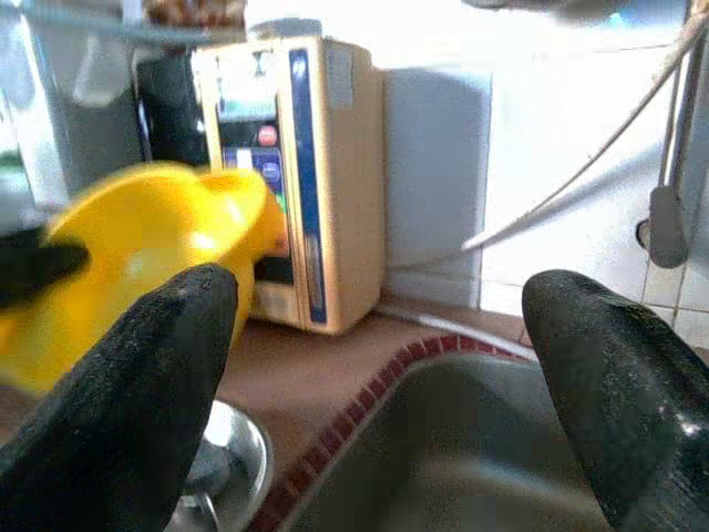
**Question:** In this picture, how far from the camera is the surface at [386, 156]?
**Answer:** 0.537m

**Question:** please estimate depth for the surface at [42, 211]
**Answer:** 0.465m

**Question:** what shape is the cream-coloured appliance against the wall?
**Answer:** It's a boxy, upright rectangular block.

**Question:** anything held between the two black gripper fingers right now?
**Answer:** Nothing, the gripper looks empty

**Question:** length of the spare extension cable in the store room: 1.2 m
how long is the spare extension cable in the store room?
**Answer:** 1.2 m

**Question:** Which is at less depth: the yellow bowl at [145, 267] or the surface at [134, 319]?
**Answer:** The surface at [134, 319]

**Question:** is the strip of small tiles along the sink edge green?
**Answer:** No, the small tiles along the sink edge are dark red.

